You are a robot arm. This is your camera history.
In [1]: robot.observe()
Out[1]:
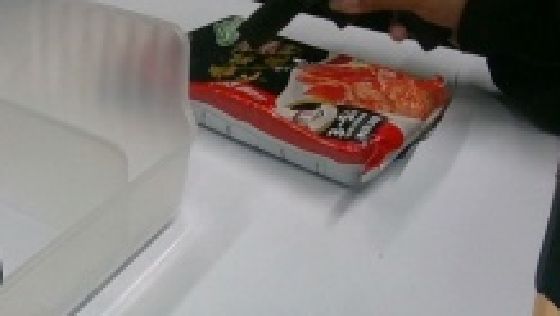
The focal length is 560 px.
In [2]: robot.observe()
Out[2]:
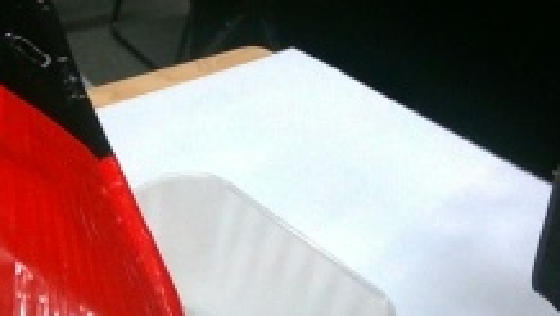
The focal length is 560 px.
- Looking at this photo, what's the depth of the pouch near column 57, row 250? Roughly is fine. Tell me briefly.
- Close to 0.07 metres.
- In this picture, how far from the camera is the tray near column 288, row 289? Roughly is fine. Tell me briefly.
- The tray near column 288, row 289 sits about 0.27 metres away.
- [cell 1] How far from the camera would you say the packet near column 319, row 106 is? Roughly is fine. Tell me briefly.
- It's about 0.33 metres away.
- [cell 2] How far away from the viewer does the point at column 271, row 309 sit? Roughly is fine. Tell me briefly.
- 0.28 metres from the camera.
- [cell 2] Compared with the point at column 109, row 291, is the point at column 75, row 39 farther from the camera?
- yes
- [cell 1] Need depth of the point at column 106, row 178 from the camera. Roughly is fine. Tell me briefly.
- 0.22 metres from the camera.
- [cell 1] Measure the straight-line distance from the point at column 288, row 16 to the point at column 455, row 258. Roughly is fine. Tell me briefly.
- ~0.21 metres
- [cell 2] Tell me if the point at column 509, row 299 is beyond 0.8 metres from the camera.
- no
